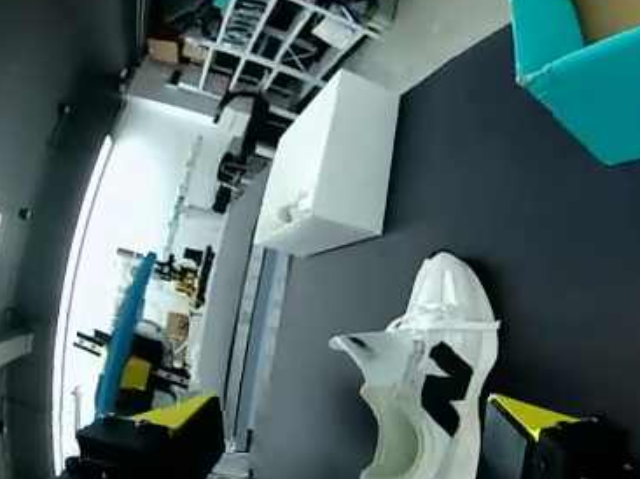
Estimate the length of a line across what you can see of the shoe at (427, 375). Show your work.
Real span ≈ 14.9 cm
Endpoints: (360, 390), (494, 361)
Apparent span = √((494 - 360)² + (390 - 361)²) = 137 px
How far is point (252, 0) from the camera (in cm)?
269.6
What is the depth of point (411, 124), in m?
0.64
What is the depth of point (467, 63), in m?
0.53
